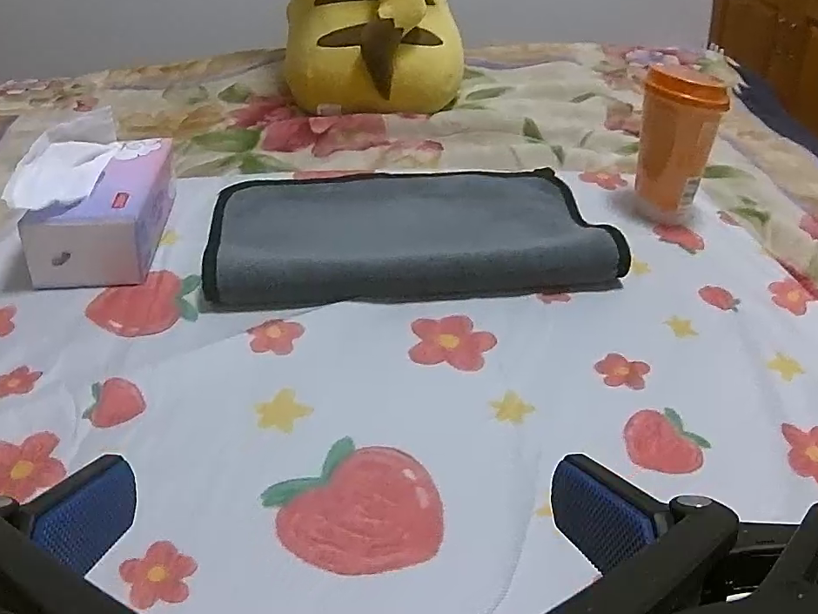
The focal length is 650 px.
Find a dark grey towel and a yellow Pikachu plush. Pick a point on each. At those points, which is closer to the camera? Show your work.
Dark grey towel: at (412, 237), depth ~ 48.0 cm
Yellow Pikachu plush: at (373, 32), depth ~ 71.5 cm
Comparison: 48.0 < 71.5
Closer: dark grey towel
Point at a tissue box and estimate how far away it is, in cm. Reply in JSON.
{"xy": [103, 240], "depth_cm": 42.7}
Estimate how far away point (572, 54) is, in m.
1.035
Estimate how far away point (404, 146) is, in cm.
70.9
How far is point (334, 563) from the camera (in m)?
0.269
